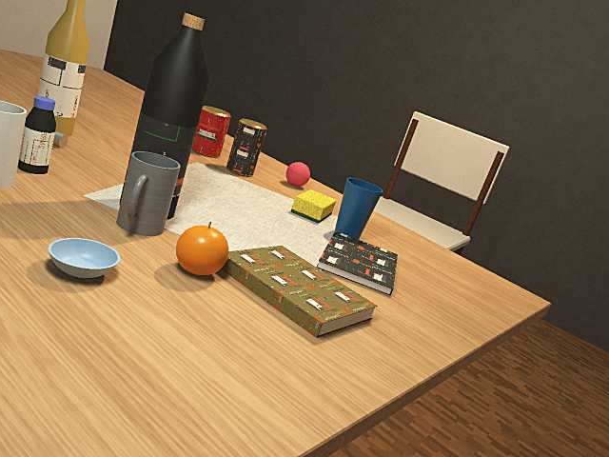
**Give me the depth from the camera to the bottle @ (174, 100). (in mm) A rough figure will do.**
832

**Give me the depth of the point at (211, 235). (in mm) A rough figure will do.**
742

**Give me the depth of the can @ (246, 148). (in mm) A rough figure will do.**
1288

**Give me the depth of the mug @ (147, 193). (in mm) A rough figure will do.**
804

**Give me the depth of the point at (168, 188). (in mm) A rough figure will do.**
819

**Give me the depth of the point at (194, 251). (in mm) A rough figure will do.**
730

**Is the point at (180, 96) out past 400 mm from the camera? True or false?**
true

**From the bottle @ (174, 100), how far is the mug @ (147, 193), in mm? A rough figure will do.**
145

